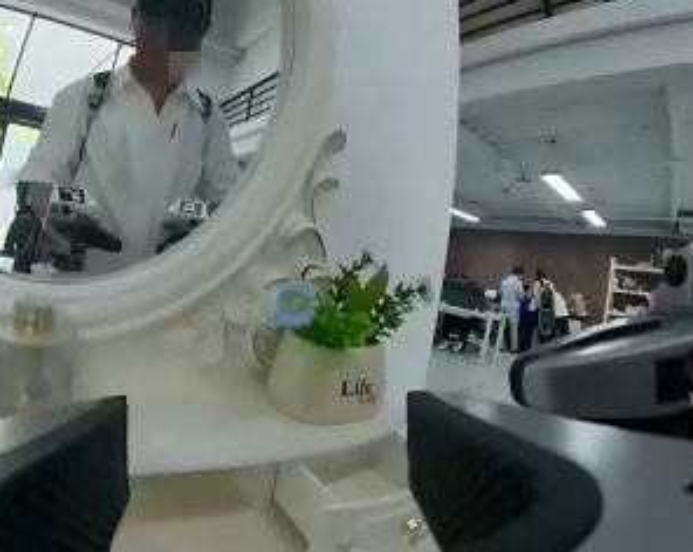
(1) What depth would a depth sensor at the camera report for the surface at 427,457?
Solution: 0.089 m.
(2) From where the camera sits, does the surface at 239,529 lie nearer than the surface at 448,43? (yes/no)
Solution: Yes.
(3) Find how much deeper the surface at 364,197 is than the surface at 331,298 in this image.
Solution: 0.158 m.
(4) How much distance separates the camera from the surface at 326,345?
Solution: 0.342 m.
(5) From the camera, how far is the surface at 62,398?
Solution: 0.208 m.
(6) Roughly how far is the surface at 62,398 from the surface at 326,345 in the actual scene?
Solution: 0.233 m.
